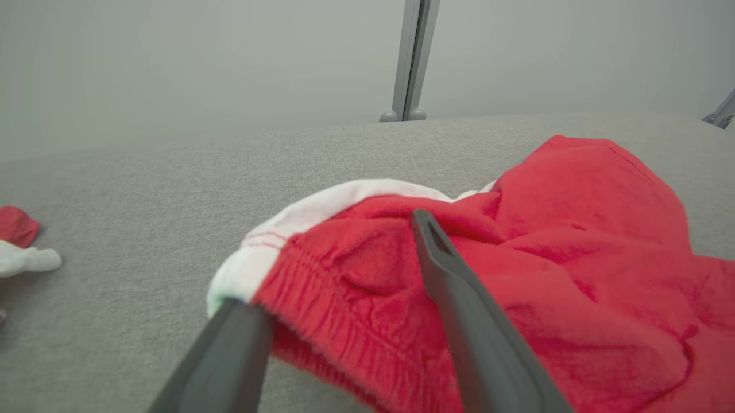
**How far off is the red cloth at x=575, y=229 from whoever took this picture? In m, please.**
0.172 metres

**How far off is the point at x=555, y=24 from whoever took this picture? In m, please.**
0.553 metres

**How far off is the point at x=471, y=321 from whoever took this picture? In m, please.**
0.065 metres

**How far off is the point at x=245, y=37 from whoever took this picture? In m, please.**
0.466 metres

**How far off is the point at x=80, y=388 from whoever took this picture? In m, please.**
0.117 metres

**How far off is the point at x=633, y=17 from whoever took this picture? In m, please.**
0.568 metres

**What's the distance to the point at x=376, y=30 from the camera position? In m, please.**
0.502 metres

**Find the depth of the point at x=593, y=110. In m, please.**
0.718 metres

